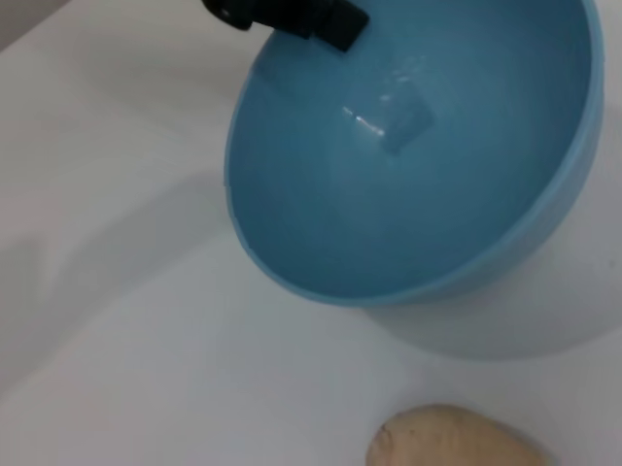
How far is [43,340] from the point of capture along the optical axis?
0.36 m

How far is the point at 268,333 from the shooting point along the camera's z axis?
12.03 inches

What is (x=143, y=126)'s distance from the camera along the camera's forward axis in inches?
18.42

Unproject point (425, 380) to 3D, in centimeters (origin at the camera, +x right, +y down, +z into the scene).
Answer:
(4.8, 6.5, 26.2)

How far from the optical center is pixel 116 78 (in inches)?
20.99

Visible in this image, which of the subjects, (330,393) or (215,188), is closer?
(330,393)

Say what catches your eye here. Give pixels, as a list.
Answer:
- pastry (452,442)

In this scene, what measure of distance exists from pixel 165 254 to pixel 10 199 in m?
0.18

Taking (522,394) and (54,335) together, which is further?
(54,335)

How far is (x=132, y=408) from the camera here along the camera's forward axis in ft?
1.02

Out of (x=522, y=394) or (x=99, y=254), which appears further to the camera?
(x=99, y=254)

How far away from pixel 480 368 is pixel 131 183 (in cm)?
28.3

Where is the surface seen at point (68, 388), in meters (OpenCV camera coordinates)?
(-0.139, 0.086, 0.332)

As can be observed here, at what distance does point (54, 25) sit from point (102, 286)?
1.382ft

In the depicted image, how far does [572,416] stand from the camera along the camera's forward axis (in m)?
0.23

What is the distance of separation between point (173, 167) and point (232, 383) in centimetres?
18.7

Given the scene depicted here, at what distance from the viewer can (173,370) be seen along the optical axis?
316 mm

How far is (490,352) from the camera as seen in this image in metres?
0.26
